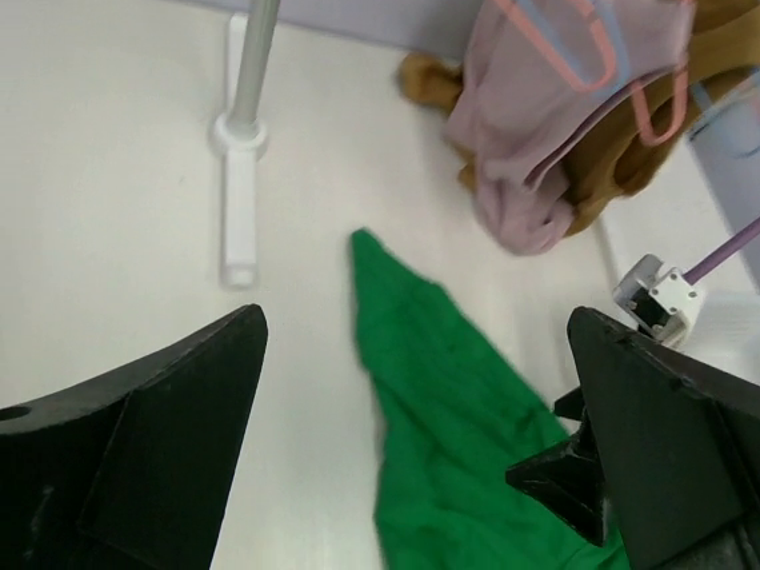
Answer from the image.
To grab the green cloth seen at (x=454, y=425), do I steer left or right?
right

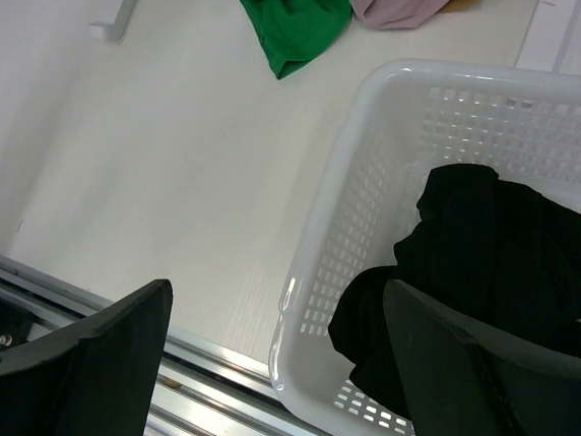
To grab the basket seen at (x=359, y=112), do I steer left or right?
right

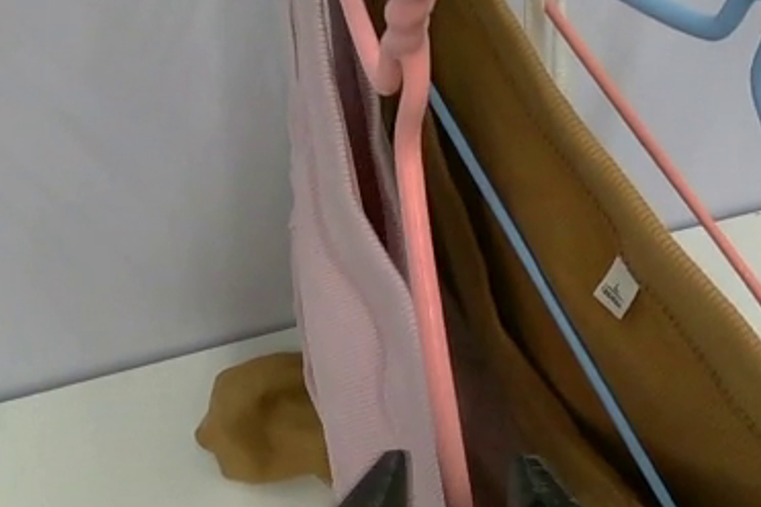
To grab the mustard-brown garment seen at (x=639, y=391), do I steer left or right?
right

